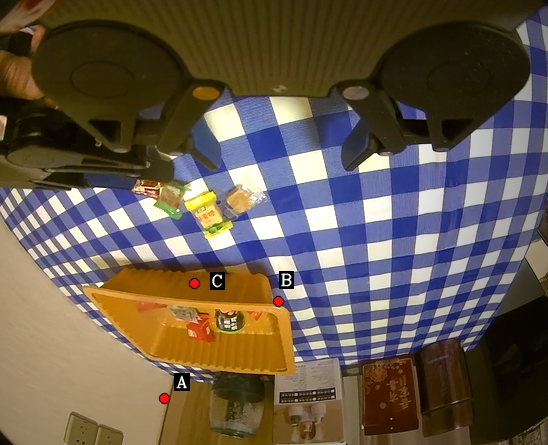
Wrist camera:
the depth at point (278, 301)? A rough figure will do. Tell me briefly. 13 in from the camera.
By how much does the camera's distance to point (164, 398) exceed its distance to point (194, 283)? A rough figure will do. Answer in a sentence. I'd say 12 in.
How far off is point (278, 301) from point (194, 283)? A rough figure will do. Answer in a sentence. I'd say 5 in.
